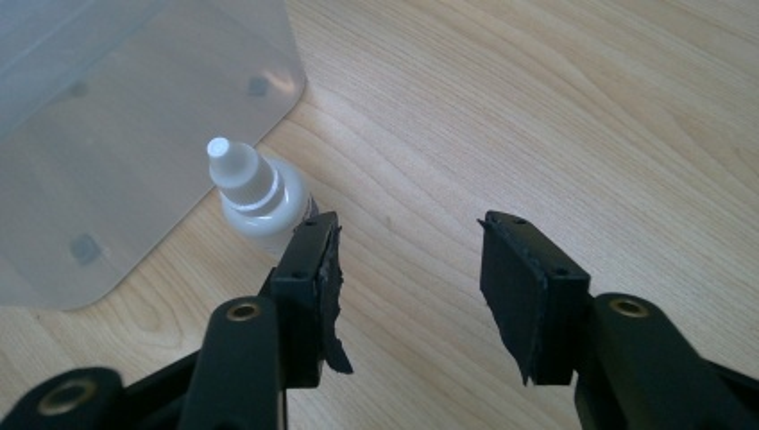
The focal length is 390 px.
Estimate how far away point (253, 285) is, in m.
0.177
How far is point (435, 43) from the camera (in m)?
0.218
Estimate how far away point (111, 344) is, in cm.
17.3
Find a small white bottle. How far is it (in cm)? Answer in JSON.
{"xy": [267, 201], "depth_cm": 12.7}
